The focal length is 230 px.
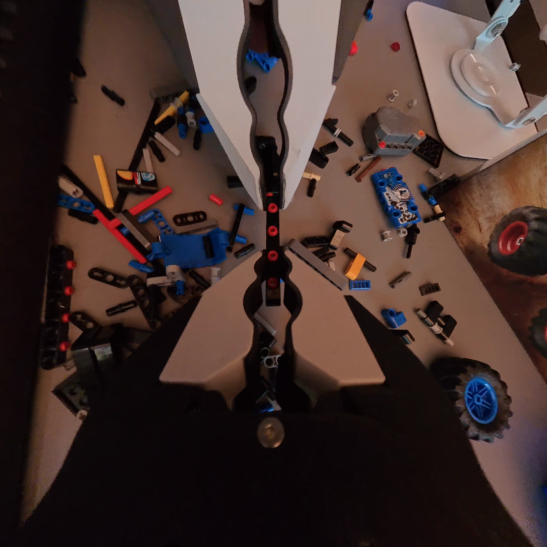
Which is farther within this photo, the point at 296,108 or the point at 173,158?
the point at 173,158

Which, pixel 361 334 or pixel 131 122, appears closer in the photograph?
pixel 361 334

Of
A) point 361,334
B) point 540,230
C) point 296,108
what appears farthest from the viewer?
point 540,230

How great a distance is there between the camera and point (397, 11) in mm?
289

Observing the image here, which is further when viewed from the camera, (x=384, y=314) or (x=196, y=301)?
(x=384, y=314)

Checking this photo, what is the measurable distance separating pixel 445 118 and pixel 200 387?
0.36m

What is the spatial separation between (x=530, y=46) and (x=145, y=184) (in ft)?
1.95

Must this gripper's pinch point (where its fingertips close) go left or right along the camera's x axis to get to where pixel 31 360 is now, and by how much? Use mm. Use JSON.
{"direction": "left", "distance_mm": 131}

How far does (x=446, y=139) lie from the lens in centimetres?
25.4

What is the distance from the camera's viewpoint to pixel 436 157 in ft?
0.80

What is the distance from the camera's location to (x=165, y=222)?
16.1 cm

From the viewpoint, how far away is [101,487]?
42 mm

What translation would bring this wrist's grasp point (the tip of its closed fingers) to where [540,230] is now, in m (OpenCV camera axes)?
(0.200, -0.017, 0.020)

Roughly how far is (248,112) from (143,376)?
4.60 inches

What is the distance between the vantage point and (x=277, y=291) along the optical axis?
12.5 cm

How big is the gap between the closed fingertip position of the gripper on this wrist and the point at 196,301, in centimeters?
7.3

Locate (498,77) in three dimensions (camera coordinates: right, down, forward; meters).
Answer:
(0.284, -0.248, 0.290)

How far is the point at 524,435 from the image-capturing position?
197 mm

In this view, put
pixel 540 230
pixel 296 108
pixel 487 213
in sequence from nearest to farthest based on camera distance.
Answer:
pixel 296 108, pixel 540 230, pixel 487 213

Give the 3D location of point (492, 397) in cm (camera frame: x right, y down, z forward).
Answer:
(16.4, 9.3, 17.2)

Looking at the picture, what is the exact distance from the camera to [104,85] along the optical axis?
17.5 cm

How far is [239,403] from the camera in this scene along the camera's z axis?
5.72 inches

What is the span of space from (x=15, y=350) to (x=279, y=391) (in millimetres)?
148

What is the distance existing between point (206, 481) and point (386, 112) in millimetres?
276

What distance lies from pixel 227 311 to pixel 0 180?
152 mm

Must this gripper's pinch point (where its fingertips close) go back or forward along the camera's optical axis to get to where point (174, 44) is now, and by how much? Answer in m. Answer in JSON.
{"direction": "back", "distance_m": 0.058}

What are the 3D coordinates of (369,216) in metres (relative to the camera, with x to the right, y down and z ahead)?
(0.088, -0.052, 0.210)
